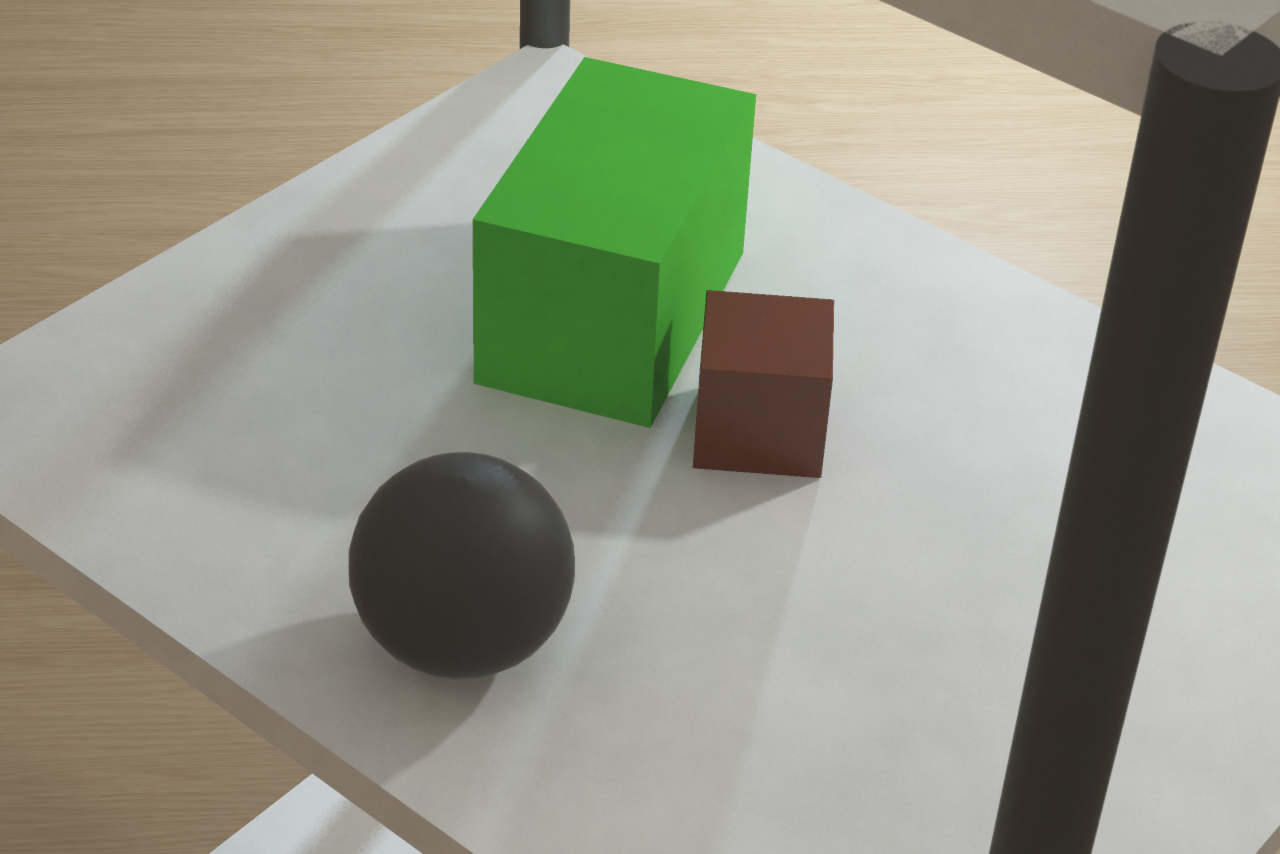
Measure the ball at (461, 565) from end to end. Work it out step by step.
Real size ~ 5.6 cm
Opposite edges: (461, 452), (461, 679)
Size in the image = 679 - 452 = 227 px
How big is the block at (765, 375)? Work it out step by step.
Real size ~ 5.0 cm
Opposite edges: (758, 472), (772, 295)
Size in the image = sqrt((772 - 758)**2 + (472 - 295)**2) = 178 px
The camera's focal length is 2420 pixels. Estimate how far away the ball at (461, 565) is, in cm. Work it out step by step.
Depth = focal length * real size / size in the image = 2420 * 5.6 / 227 = 59.7 cm
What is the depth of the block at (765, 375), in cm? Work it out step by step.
Depth = focal length * real size / size in the image = 2420 * 5.0 / 178 = 68.0 cm
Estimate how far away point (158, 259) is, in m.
0.74
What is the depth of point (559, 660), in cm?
62.1
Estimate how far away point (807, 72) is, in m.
1.39
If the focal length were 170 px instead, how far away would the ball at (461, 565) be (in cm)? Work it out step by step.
Depth = focal length * real size / size in the image = 170 * 5.6 / 227 = 4.2 cm
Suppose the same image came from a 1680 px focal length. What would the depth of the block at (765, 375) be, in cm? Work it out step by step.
Depth = focal length * real size / size in the image = 1680 * 5.0 / 178 = 47.2 cm
